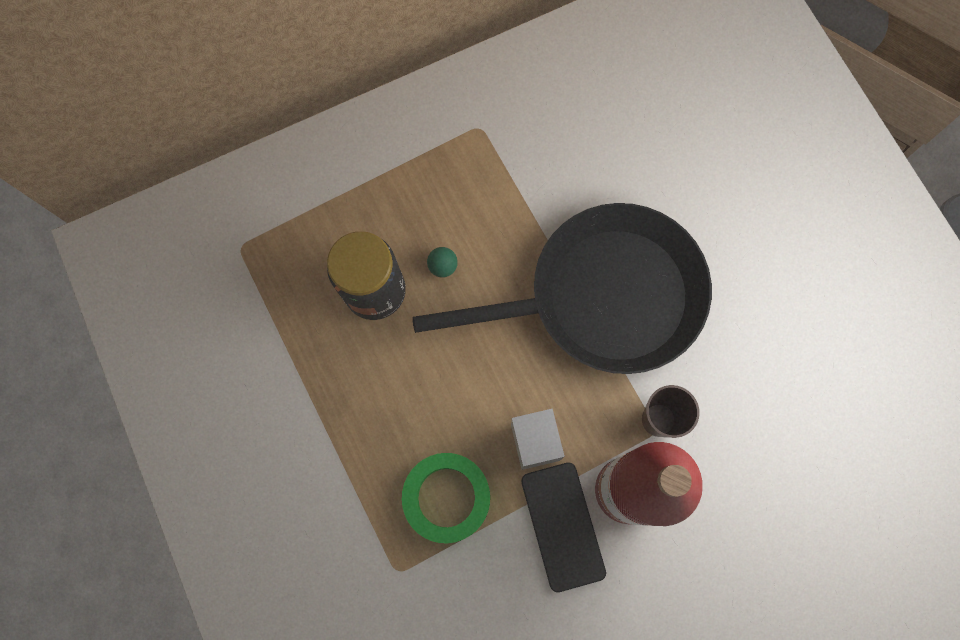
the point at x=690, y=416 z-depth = 1.057 meters
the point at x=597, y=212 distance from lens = 1.157 meters
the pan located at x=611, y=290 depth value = 1.166 meters
